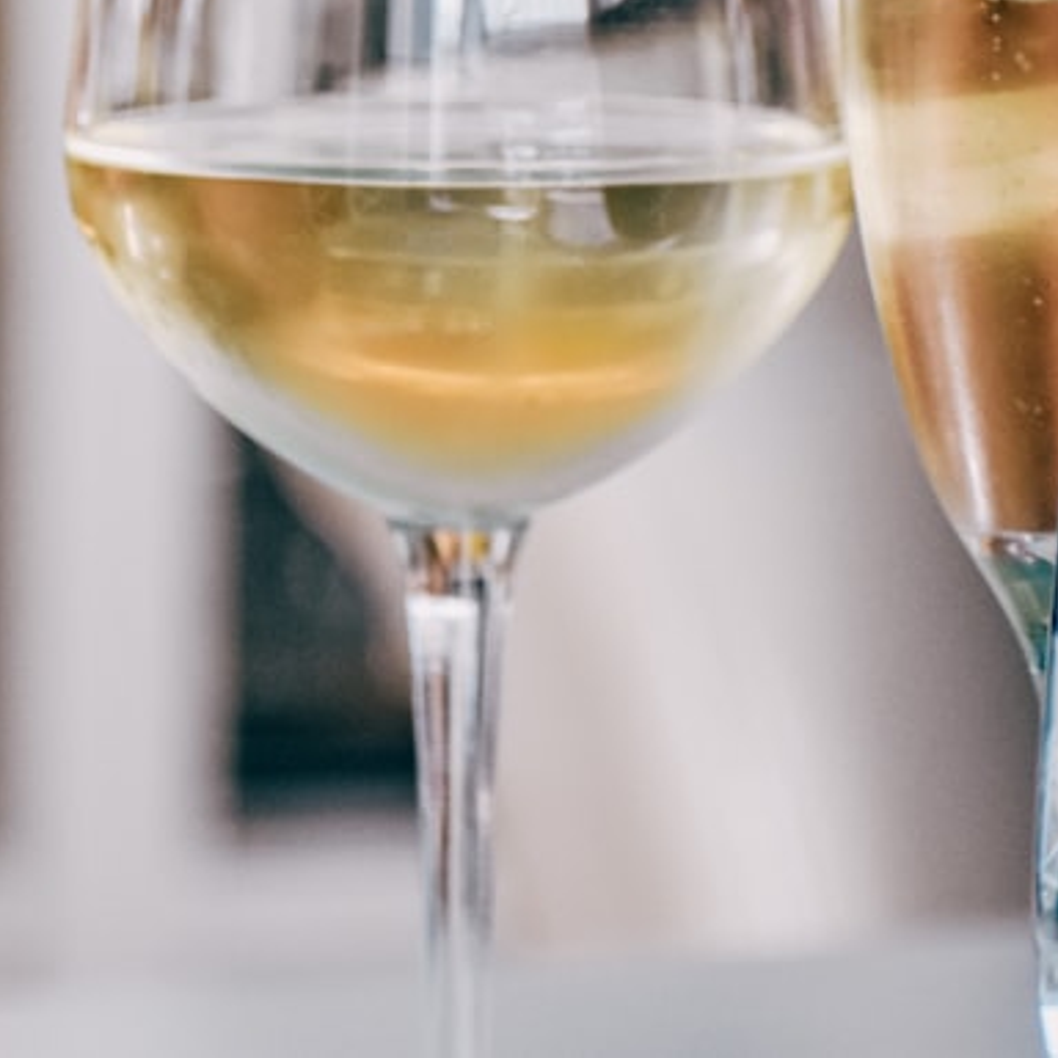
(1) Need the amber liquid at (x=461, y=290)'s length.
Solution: 3 inches
